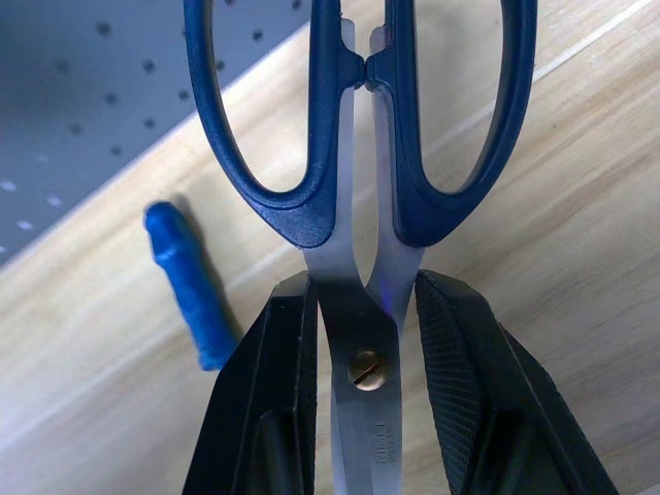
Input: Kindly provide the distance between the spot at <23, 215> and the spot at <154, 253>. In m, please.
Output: 0.101 metres.
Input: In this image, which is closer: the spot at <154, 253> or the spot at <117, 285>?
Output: The spot at <154, 253>.
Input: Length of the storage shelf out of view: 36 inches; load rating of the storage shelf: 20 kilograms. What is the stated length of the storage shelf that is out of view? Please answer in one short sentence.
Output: The stated length of the storage shelf is 36 inches.
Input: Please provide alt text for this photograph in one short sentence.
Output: A pair of blue-handled scissors is positioned between two black gripper fingers above a wooden surface.
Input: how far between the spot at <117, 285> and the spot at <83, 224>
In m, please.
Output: 0.049 metres.
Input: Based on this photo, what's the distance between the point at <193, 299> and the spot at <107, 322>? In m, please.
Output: 0.076 metres.
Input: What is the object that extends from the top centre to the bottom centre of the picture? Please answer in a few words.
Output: A pair of scissors.
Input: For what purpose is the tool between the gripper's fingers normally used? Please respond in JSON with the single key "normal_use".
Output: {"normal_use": "cutting materials such as paper or fabric"}
